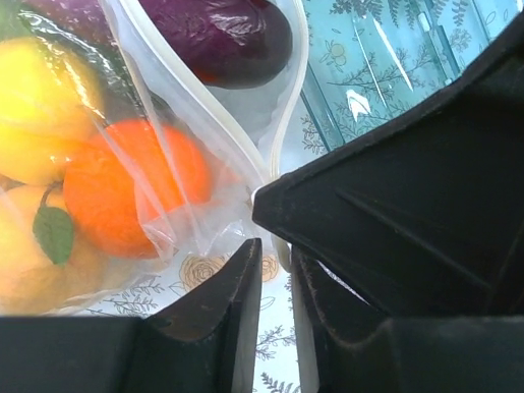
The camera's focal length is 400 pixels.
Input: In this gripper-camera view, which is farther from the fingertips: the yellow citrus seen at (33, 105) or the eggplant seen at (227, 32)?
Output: the yellow citrus
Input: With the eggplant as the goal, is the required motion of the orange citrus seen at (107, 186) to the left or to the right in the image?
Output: right
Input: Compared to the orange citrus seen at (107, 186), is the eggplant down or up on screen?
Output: up
